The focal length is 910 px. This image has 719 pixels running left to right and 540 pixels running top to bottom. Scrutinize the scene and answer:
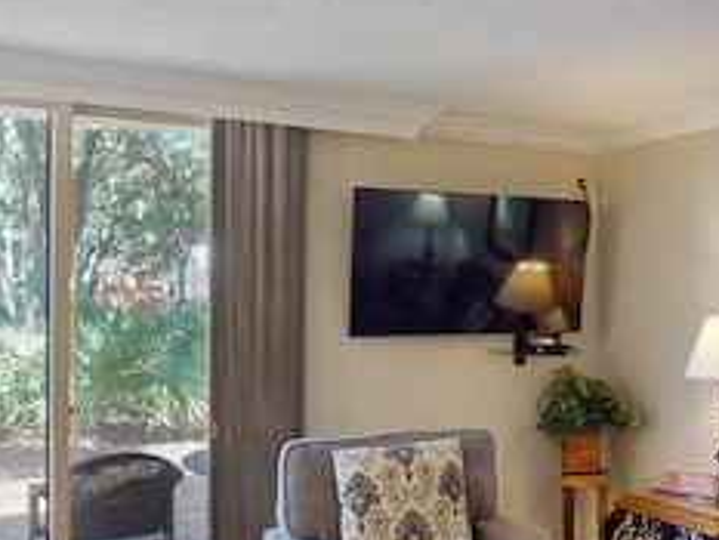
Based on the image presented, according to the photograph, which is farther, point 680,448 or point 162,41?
point 680,448

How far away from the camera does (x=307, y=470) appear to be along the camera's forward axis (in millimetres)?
3550

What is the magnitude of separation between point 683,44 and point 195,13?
1.60 m

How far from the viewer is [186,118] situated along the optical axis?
4.12 meters

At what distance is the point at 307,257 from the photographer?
427 cm

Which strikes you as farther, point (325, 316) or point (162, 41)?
point (325, 316)

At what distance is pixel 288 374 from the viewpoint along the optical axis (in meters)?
4.16

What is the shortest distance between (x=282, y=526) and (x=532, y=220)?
74.4 inches

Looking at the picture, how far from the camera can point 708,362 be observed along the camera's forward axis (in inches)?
137

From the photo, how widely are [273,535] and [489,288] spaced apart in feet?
5.15

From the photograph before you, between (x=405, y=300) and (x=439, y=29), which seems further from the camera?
(x=405, y=300)

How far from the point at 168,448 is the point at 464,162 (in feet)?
6.21

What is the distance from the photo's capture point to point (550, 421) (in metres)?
4.43

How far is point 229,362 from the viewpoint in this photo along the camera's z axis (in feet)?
13.4

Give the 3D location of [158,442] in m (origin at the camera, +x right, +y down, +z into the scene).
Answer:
(-0.79, 0.73, 4.11)

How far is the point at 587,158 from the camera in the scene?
4.86 metres

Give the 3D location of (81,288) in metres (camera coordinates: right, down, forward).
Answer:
(-1.06, 0.08, 4.04)

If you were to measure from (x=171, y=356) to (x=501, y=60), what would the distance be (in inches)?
74.0

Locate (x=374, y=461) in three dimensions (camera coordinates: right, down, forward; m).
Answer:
(0.08, 0.72, 3.50)

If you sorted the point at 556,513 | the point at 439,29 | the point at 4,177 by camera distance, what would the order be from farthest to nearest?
1. the point at 556,513
2. the point at 4,177
3. the point at 439,29

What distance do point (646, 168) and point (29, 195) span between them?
9.05 feet

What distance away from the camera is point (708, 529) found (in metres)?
3.15

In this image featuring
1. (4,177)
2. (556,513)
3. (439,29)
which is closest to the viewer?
(439,29)
